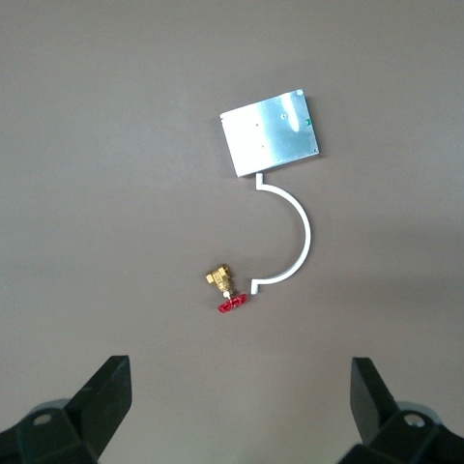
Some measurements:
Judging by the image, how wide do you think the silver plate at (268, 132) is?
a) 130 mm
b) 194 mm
a

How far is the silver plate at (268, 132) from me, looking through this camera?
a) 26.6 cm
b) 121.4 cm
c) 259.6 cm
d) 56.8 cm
d

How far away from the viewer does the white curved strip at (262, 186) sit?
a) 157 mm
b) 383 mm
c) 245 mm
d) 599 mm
d

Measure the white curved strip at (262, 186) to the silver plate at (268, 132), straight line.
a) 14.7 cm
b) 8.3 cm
b

